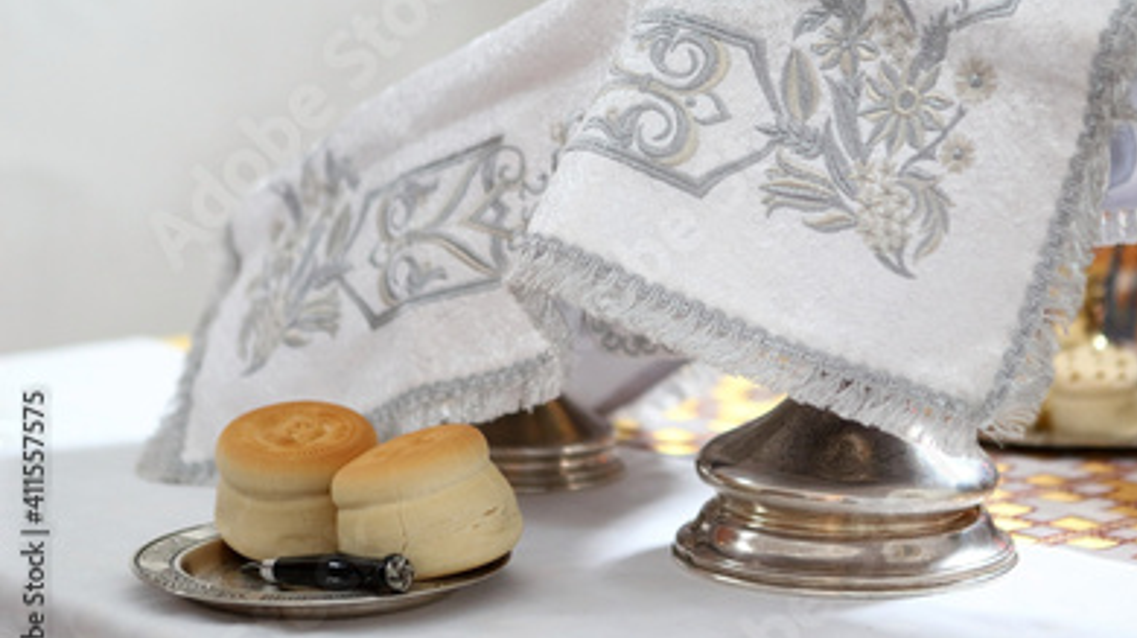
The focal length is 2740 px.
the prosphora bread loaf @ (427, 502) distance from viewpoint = 95.2 centimeters
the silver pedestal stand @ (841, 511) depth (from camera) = 99.2 centimeters
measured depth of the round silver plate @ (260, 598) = 93.5 centimeters
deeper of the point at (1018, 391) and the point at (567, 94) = the point at (567, 94)
